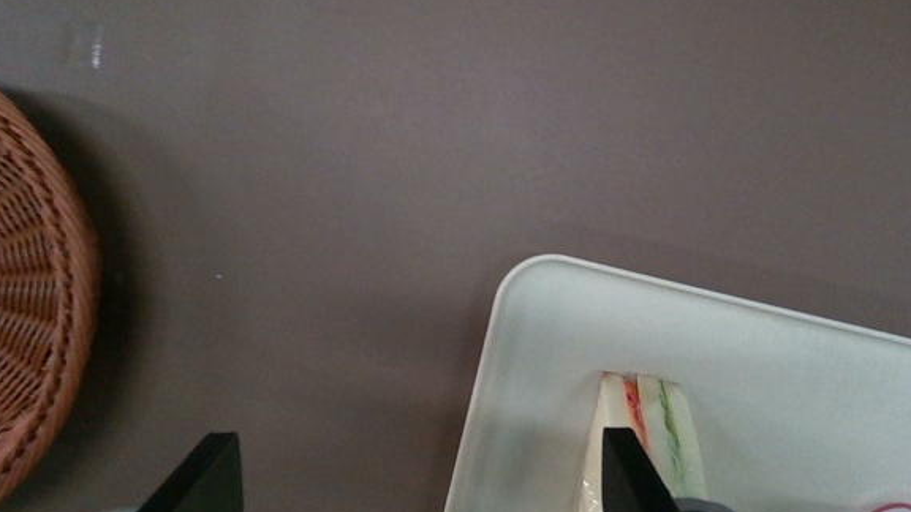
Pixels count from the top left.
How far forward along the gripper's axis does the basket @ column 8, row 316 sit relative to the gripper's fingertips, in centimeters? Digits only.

21.6

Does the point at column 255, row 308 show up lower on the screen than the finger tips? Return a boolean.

false

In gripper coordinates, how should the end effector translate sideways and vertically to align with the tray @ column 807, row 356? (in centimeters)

right: 21.0, down: 5.9

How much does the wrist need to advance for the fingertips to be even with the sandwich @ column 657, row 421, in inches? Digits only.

6.4

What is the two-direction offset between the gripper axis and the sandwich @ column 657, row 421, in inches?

right: 4.8, down: 3.6

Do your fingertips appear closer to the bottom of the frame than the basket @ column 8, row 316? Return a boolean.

true

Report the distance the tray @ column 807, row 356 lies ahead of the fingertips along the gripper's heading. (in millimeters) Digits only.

178

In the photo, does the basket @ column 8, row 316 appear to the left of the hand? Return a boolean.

true

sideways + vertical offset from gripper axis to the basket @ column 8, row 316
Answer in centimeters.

left: 27.3, down: 4.8

